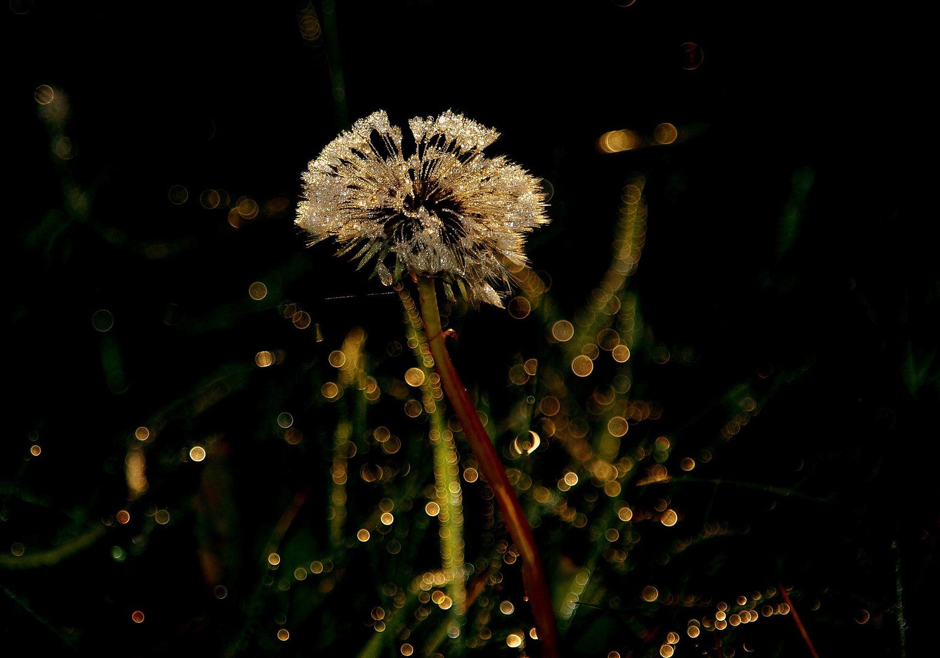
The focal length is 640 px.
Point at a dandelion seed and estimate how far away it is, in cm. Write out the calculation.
Location: (424, 202)
Edge pixels: (304, 172), (544, 223)
Apparent size = sqrt((544 - 304)**2 + (223 - 172)**2) = 245 px
Actual size ~ 3.8 cm
Depth = focal length * actual size / apparent size = 640 * 3.8 / 245 = 9.9 cm
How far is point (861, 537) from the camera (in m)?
0.135
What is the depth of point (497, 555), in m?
0.139
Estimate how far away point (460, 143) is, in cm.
10.4
